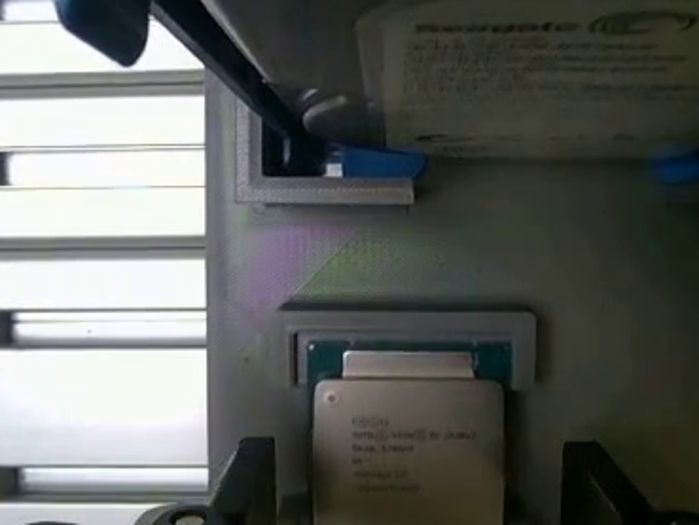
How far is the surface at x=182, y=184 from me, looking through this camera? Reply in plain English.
About 18.1 centimetres.
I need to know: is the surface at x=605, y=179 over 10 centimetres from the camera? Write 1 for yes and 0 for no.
1
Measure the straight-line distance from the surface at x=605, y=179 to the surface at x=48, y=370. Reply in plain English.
The distance is about 14.3 centimetres.
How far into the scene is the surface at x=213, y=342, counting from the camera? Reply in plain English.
That's 17.8 centimetres.
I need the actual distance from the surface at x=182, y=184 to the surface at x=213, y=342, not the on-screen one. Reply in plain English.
Best guess: 3.9 centimetres.
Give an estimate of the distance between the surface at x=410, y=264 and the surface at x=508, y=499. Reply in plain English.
Roughly 5.9 centimetres.
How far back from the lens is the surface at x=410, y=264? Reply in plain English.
Close to 17.3 centimetres.
